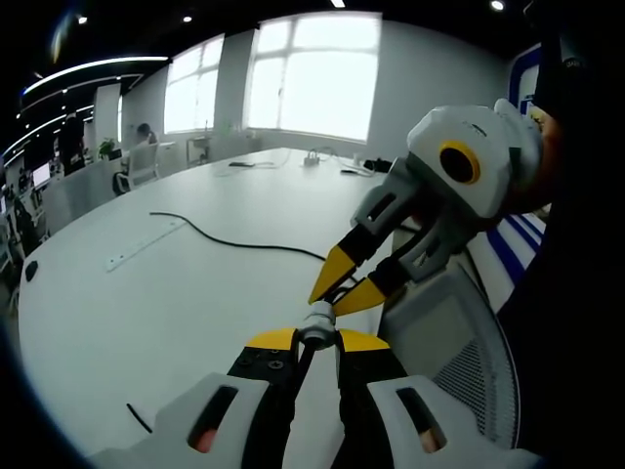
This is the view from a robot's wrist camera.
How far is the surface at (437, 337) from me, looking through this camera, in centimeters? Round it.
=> The depth is 22 centimeters.
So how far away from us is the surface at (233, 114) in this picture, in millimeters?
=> It's about 2681 millimeters away.
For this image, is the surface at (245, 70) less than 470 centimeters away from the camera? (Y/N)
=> Y
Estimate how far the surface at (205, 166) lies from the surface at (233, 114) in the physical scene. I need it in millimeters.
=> The distance is about 2189 millimeters.
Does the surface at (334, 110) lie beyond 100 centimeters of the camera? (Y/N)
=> Y
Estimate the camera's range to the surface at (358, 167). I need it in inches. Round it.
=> I'd say 61 inches.
